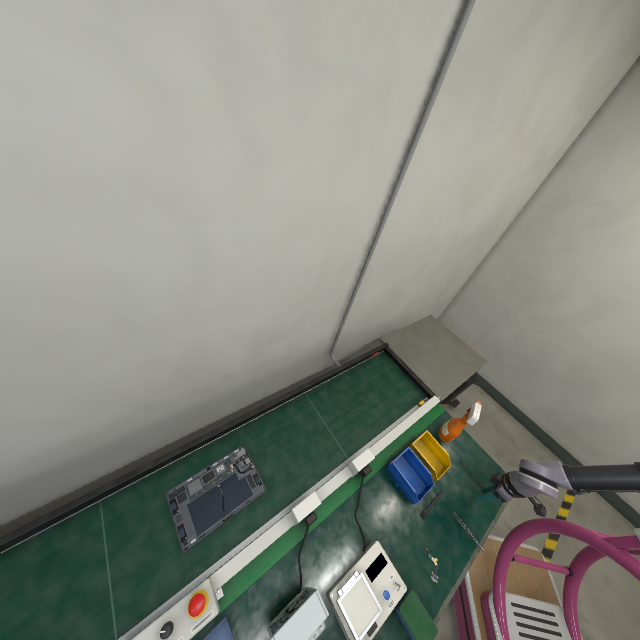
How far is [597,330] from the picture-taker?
1.609 m

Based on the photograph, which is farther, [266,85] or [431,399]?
[431,399]

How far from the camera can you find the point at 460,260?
1.732 meters

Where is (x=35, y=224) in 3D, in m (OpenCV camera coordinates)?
(-0.478, -0.160, 0.414)

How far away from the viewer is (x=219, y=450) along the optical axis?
2.835 feet

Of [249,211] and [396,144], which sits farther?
[396,144]

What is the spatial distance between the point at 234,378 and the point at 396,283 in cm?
97.6

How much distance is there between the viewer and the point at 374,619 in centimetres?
62.1

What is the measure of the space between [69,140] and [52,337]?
1.364 feet

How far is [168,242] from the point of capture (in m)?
0.553

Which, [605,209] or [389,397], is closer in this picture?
[389,397]

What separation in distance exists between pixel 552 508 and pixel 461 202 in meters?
2.140

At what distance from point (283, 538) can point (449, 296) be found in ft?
6.952

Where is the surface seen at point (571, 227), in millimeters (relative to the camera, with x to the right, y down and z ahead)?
(1604, -590, 1571)

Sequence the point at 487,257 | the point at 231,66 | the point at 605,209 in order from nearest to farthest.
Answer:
the point at 231,66, the point at 605,209, the point at 487,257

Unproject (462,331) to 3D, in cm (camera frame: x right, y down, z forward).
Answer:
(134.8, 10.9, 233.1)

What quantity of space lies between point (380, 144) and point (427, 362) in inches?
42.84

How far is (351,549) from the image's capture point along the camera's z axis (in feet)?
2.466

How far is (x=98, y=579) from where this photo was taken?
613 millimetres

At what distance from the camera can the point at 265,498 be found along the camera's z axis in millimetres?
797

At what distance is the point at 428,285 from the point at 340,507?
140.8 centimetres

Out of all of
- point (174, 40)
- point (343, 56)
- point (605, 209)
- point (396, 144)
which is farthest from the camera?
point (605, 209)

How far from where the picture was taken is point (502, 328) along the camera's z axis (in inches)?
80.77
